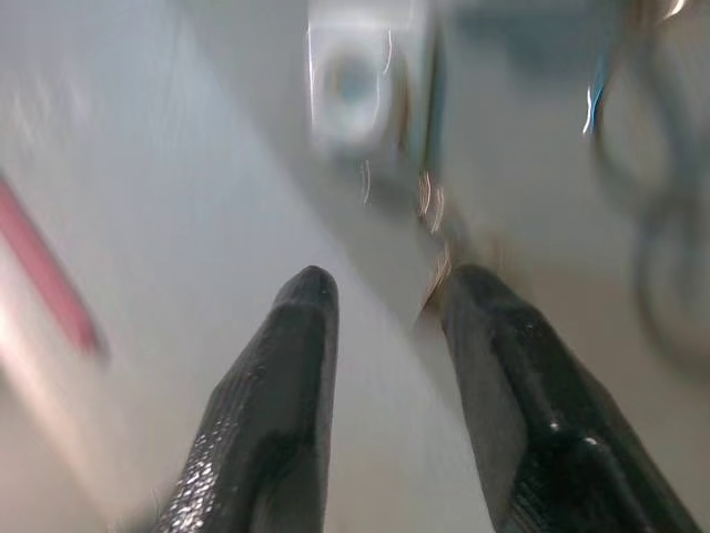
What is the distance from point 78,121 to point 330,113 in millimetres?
240

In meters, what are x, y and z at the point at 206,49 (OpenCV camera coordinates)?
(-0.059, -0.084, 0.178)

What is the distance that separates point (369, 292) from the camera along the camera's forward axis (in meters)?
0.16

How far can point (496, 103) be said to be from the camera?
0.341ft

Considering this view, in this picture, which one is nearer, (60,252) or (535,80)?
(535,80)

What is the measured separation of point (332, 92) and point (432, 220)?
1.82 inches

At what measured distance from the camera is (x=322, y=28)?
119 millimetres

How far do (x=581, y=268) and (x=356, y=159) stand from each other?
70 mm

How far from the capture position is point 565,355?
6.7 centimetres

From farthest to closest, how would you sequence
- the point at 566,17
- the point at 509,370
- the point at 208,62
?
the point at 208,62, the point at 566,17, the point at 509,370

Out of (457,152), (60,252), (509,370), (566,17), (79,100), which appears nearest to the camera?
(509,370)

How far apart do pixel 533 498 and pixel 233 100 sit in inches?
6.58

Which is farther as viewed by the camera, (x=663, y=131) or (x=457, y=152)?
(x=457, y=152)

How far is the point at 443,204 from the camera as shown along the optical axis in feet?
0.41

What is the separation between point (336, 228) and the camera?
15.9cm

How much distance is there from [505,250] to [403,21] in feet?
0.20

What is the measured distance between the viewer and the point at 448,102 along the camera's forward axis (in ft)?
0.36

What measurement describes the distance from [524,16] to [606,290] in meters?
0.06

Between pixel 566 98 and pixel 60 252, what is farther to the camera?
pixel 60 252

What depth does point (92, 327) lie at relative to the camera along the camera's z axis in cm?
45.9

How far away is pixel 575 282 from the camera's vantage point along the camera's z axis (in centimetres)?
10.7

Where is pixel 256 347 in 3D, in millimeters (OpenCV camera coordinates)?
(-15, 14, 71)

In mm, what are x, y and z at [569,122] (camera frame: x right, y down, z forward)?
(46, -29, 94)
